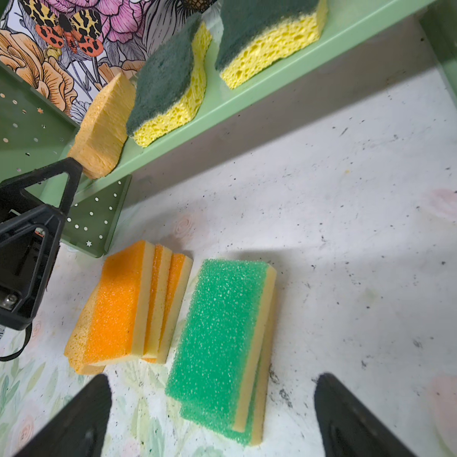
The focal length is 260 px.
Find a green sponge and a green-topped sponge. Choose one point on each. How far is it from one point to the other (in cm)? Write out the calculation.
Green sponge: at (216, 360), depth ~ 19.5 cm
Green-topped sponge: at (269, 27), depth ~ 14.6 cm
Gap across the image ~ 20.1 cm
Depth gap = 19.5 - 14.6 = 4.9 cm
Straight-line distance = sqrt(gap across the image**2 + depth gap**2) = sqrt(20.1**2 + 4.9**2) = 20.7 cm
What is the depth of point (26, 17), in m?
0.511
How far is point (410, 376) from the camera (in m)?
0.160
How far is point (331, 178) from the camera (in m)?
0.253
